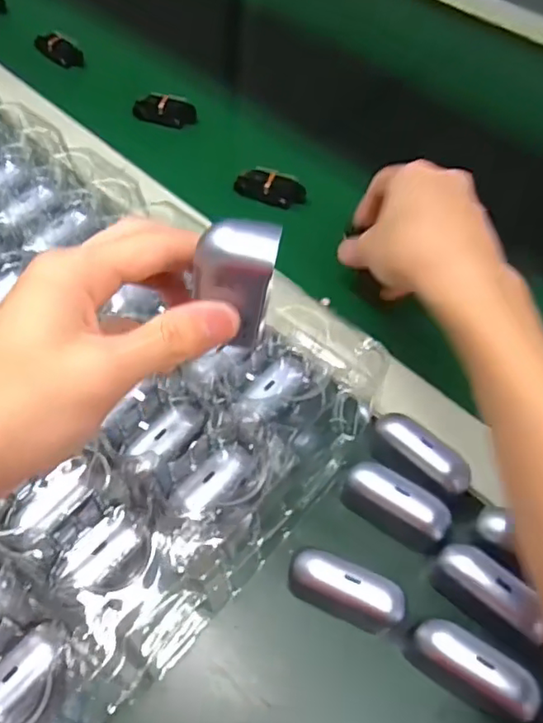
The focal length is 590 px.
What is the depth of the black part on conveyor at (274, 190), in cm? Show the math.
Endpoints: (236, 177), (306, 201)
Physical span ≈ 6.0 cm
Span in pixels = √((306 − 236)² + (201 − 177)²) = 74 px
Depth = focal length × physical span / span in pixels = 590 × 6.0 / 74 = 47.8 cm
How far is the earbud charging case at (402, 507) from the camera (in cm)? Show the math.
Endpoints: (347, 475), (445, 537)
Physical span ≈ 6.4 cm
Span in pixels = √((445 − 347)² + (537 − 475)²) = 116 px
Depth = focal length × physical span / span in pixels = 590 × 6.4 / 116 = 32.6 cm
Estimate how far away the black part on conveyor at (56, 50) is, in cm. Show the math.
Endpoints: (37, 35), (83, 67)
Physical span ≈ 5.5 cm
Span in pixels = √((83 − 37)² + (67 − 35)²) = 56 px
Depth = focal length × physical span / span in pixels = 590 × 5.5 / 56 = 57.9 cm
